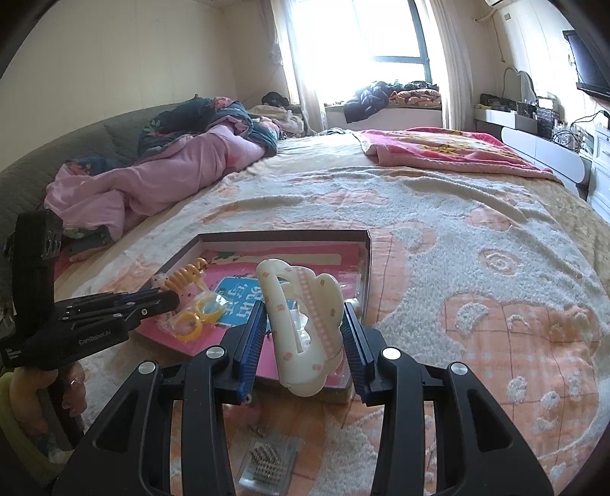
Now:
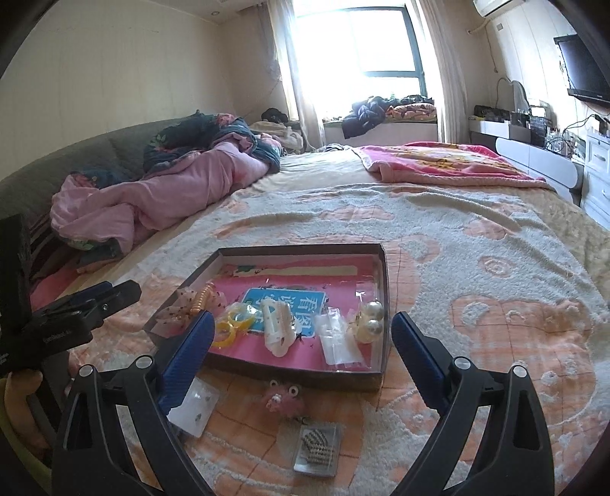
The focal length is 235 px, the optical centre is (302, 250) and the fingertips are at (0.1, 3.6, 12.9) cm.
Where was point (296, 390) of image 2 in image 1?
[249, 397]
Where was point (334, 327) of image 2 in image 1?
[303, 326]
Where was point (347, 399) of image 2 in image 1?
[311, 411]
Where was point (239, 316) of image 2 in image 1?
[207, 307]
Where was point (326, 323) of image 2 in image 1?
[296, 320]
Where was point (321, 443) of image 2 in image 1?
[271, 459]
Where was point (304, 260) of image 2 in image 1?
[286, 247]
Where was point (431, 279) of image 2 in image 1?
[423, 272]
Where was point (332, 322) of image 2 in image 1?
[301, 320]
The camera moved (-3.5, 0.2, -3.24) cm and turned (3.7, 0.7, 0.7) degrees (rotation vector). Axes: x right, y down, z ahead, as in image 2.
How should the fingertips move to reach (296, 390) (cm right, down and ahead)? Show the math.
Same point in image 1: (249, 397)
Lens distortion: too large to triangulate
Depth by eye ≈ 17.6 cm
Right of the camera ≈ -0.5 cm
Down from the camera ≈ 11.9 cm
From the fingertips = (right, down, depth) − fingertips = (-0.5, 11.9, 17.6) − (0.1, 3.6, 12.9) = (-0.6, 8.3, 4.7) cm
Between the fingers? no
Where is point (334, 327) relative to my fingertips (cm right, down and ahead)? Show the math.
Same point in image 1: (303, 326)
Lens distortion: small
Without the rotation = (303, 326) rotated by (-3.7, -0.7, -0.7) degrees = (301, 343)
Parallax in x = 301 − 334 = -33 px
Pixels from centre = 301 − 302 = -1 px
Depth = (focal length × move right − pixels from centre × move ahead) / parallax = (235 × (-3.5) − (-1) × (-3.24)) / (-33) = (-822.5 − 3.24) / (-33) = -825.74 / (-33) = 25.0 cm
Right of the camera ≈ 3.5 cm
Down from the camera ≈ 8.6 cm
From the fingertips = (right, down, depth) − fingertips = (3.5, 8.6, 25.0) − (0.1, 3.6, 12.9) = (3.4, 5.0, 12.1) cm
Between the fingers? no
